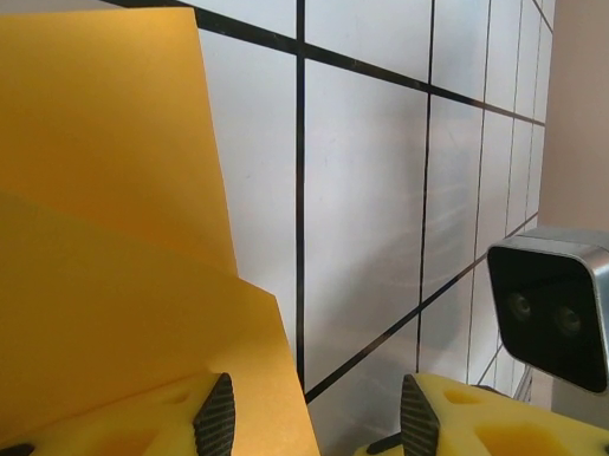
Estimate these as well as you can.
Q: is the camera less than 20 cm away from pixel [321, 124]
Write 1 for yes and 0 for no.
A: 1
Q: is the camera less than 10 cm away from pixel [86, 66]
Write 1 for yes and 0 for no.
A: 1
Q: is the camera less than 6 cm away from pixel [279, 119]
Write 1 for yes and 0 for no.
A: 0
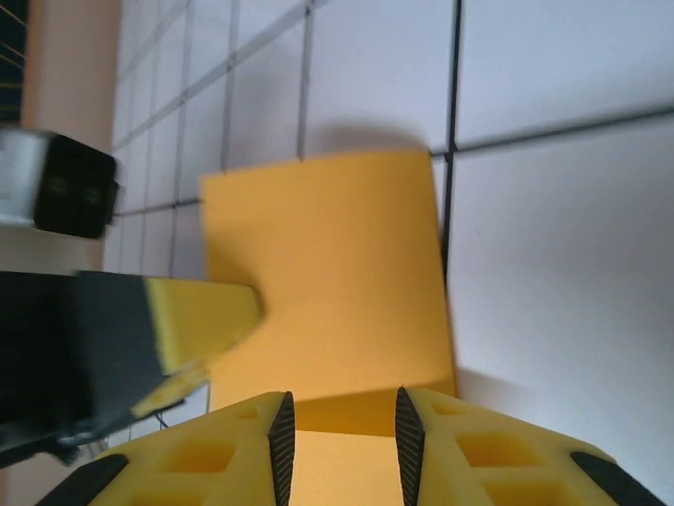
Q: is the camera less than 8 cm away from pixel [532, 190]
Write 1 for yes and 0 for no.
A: 0
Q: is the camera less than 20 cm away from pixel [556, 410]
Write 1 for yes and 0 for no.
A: 1
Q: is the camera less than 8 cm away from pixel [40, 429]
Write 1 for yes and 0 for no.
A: 0
